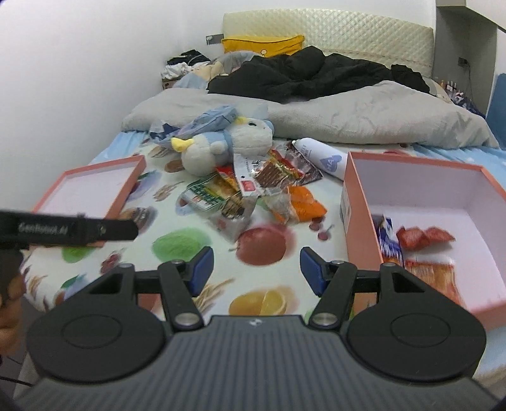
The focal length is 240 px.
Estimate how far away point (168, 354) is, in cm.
4.2
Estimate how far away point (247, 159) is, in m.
0.534
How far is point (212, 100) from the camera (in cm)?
78.9
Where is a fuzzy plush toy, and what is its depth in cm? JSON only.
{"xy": [204, 151], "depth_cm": 49.8}
